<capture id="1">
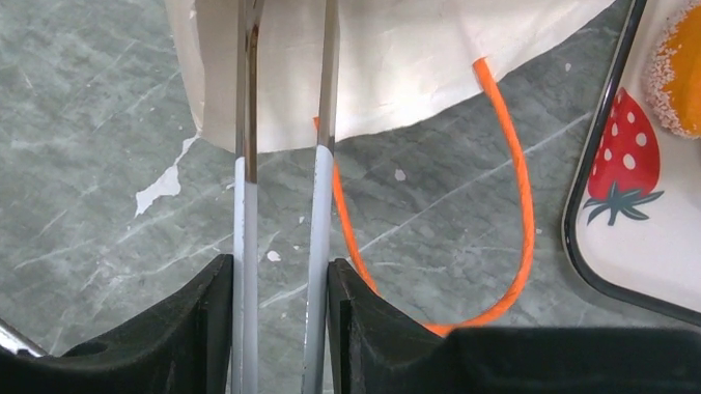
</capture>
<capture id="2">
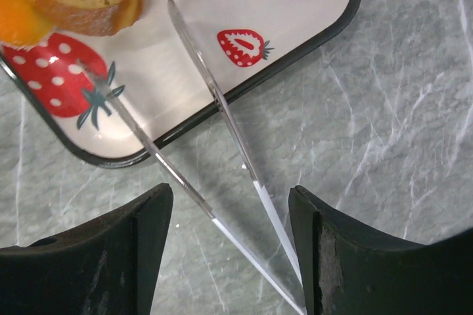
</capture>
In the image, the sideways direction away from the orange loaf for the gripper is right.
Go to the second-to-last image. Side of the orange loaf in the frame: right.
